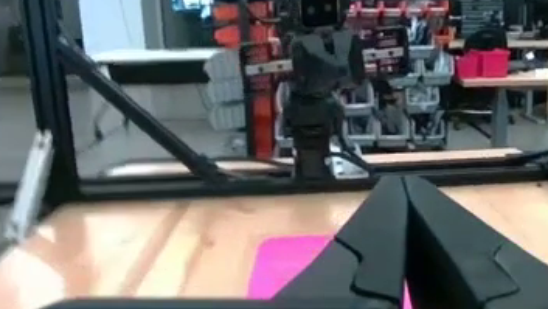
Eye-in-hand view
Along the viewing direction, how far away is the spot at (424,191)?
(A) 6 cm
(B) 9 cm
B
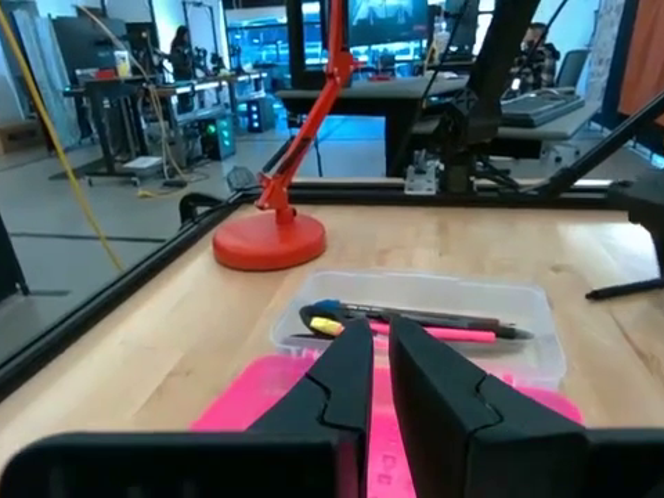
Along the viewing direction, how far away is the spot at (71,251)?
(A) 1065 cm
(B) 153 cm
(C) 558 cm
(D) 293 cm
D
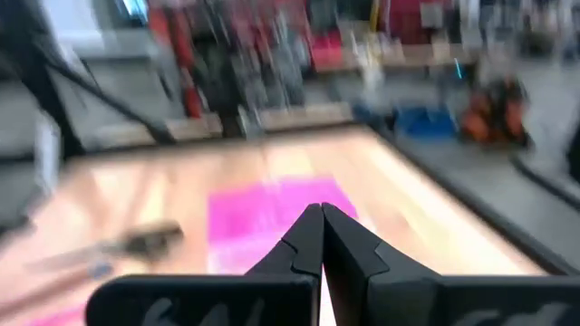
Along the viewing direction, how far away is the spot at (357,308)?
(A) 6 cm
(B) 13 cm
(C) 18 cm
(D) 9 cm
A
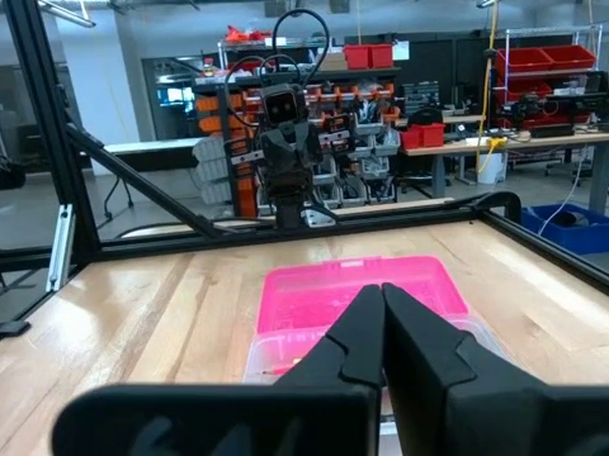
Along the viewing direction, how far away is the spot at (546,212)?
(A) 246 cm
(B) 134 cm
A
